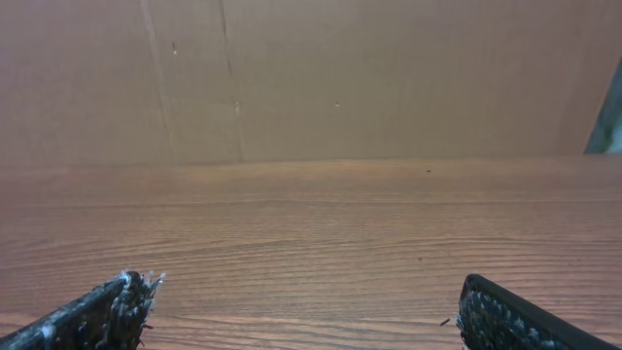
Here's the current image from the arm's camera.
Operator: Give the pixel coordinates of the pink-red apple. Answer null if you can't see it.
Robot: null
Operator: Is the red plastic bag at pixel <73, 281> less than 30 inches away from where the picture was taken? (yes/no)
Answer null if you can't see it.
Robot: null
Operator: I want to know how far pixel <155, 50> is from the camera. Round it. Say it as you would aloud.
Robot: Twenty-two inches.
